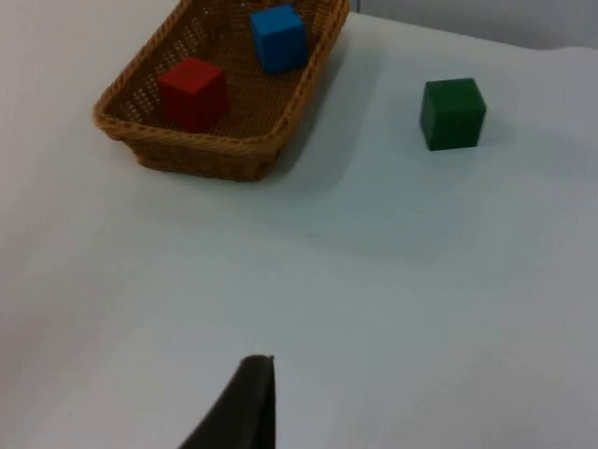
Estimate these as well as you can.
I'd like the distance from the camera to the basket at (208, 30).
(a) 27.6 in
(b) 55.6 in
a

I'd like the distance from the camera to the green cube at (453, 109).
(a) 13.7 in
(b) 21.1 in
b

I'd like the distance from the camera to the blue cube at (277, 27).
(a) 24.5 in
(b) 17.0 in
a

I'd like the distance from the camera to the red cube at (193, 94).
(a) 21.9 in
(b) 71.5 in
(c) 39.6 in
a

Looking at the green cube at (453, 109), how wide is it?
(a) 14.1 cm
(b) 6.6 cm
b

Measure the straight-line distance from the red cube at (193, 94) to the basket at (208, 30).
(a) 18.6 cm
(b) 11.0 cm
a

